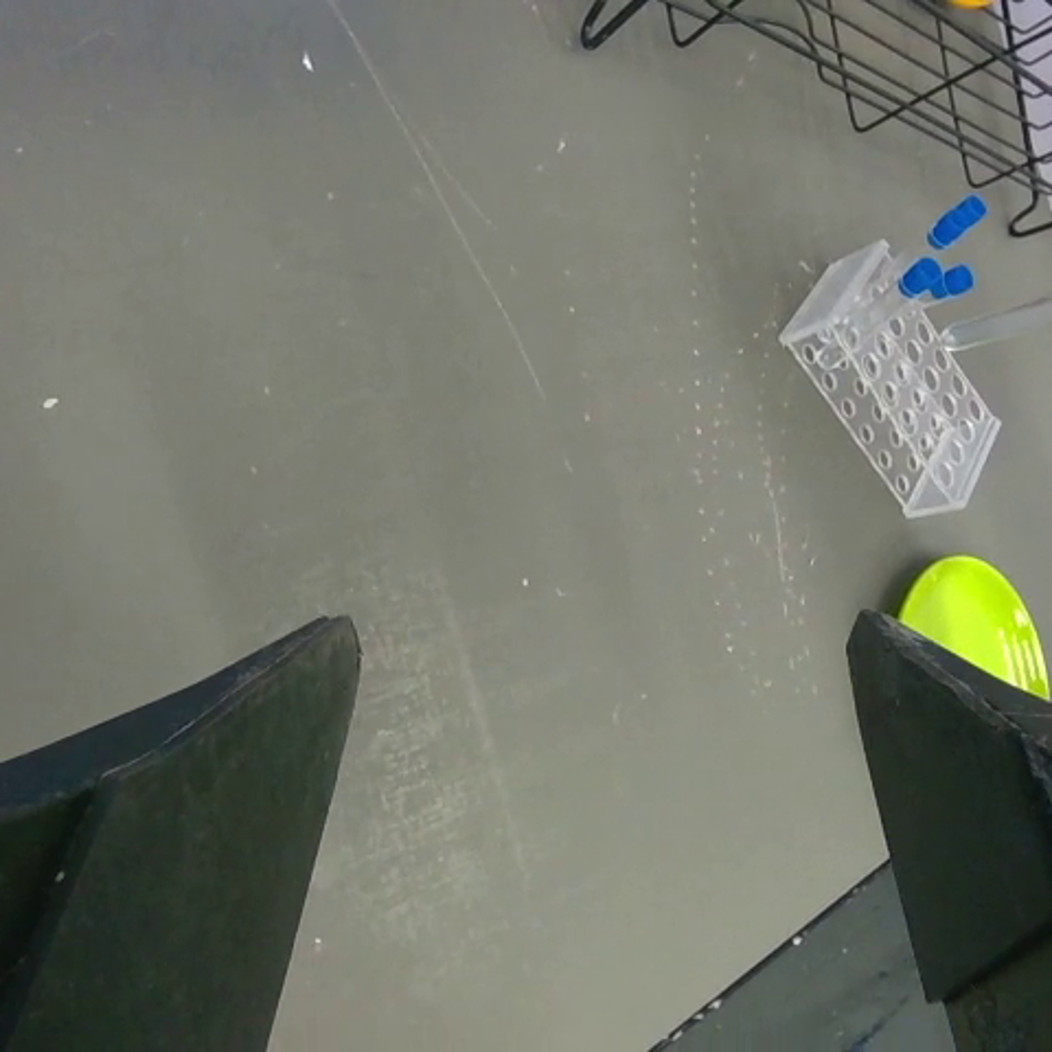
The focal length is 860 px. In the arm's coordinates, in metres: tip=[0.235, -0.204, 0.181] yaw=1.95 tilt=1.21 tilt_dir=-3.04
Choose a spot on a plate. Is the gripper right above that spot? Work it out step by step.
Plate: pixel (961, 603)
Where the gripper would land: (307, 689)
Offset right in the picture ≈ 0.372 m
Offset up in the picture ≈ 0.063 m
Picture right, in the arm's axes = (cos(yaw), sin(yaw)) = (cos(1.95), sin(1.95)) = (-0.370, 0.929)
Picture up, in the arm's axes = (-sin(yaw), cos(yaw)) = (-0.929, -0.370)
Move = offset right · picture right + offset up · picture up = 0.372 · (-0.370, 0.929) + 0.063 · (-0.929, -0.370) = (-0.196, 0.322) m
Goal = tip + move = (0.235, -0.204) + (-0.196, 0.322) = (0.039, 0.118) m
Length of the move = √((-0.196)² + 0.322²) = 0.377 m
Lined up (within 0.02 m)? 0.377 ≥ 0.02, so no
